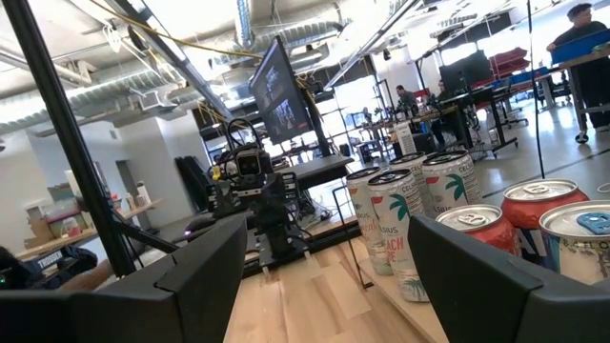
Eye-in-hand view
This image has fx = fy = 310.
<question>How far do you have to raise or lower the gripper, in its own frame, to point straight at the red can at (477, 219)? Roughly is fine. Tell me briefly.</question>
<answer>Shift 3 in down.</answer>
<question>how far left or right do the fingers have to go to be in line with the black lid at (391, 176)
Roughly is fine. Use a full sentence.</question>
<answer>Taken left-right from the claw, the black lid at (391, 176) is located 4 in to the right.</answer>
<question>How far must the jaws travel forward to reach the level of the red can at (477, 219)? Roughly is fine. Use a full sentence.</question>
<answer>To be level with the red can at (477, 219), the gripper must still advance 5 in.</answer>
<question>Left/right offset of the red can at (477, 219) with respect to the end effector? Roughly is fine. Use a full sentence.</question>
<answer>The off-center distance of the red can at (477, 219) from the gripper centerline is 5 in to the right.</answer>
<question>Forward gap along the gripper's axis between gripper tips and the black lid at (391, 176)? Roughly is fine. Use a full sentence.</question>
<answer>Looking down the gripper's axis, the fingertips are behind the black lid at (391, 176) by 10 in.</answer>
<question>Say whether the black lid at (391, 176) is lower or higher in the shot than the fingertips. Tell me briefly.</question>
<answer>In the shot, the black lid at (391, 176) appears higher than the fingertips.</answer>
